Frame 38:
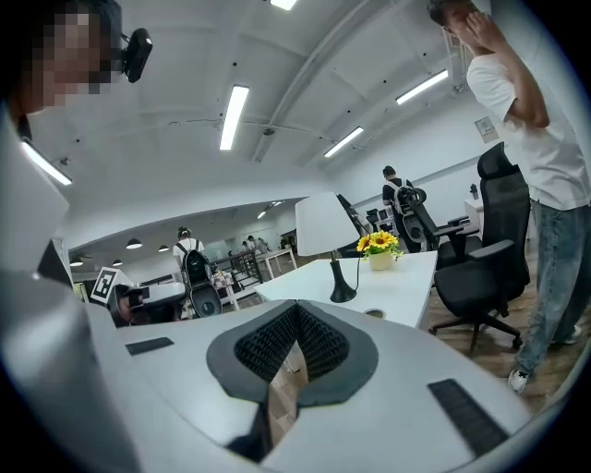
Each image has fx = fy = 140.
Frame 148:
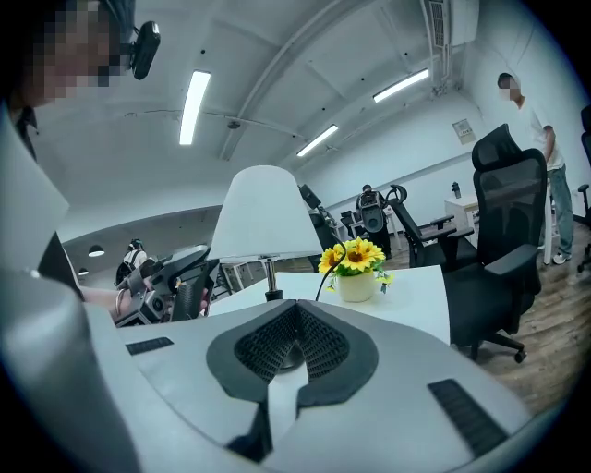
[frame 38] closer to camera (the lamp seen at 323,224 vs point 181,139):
The lamp seen at 323,224
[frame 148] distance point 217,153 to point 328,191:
353.4 cm
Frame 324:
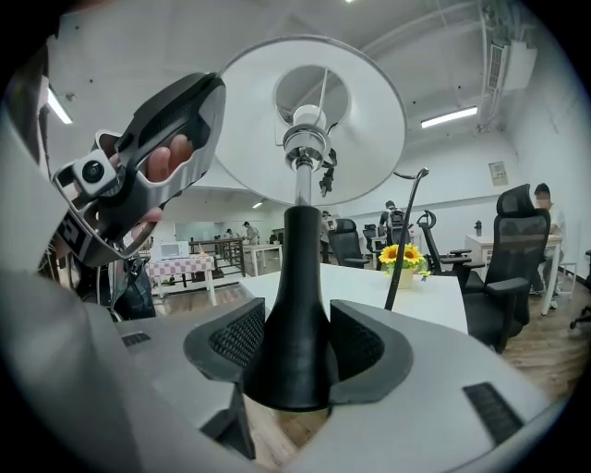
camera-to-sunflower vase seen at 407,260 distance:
42.6 cm
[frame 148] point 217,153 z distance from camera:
312.8 cm
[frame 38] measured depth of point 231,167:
340.6 cm
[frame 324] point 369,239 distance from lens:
352.2 cm
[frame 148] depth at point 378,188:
339.3 cm
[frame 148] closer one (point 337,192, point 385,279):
Point 385,279
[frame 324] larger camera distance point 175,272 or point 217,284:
Point 217,284
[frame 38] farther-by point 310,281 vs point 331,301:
27.8 cm
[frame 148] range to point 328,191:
455.1 cm
